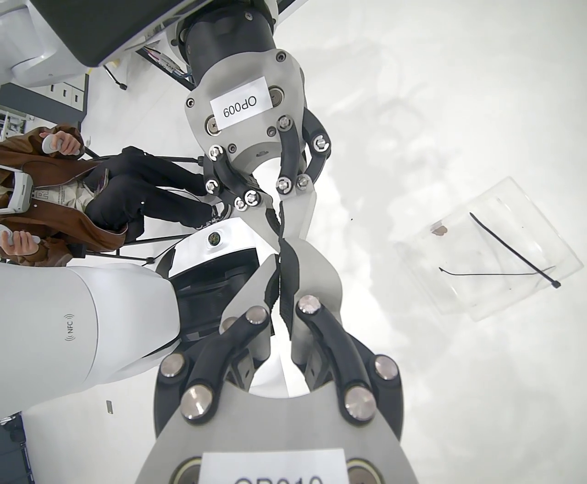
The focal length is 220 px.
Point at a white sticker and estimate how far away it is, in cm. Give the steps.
Location: (249, 100)
Edges: (214, 115), (268, 92)
Size in the image = √((268 − 214)² + (115 − 92)²) = 59 px
True size ≈ 3.4 cm
Distance from the camera = focal length × true size / size in the image = 220 × 3.4 / 59 = 12.7 cm
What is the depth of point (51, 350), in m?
0.285
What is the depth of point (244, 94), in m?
0.121
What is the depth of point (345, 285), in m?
0.287
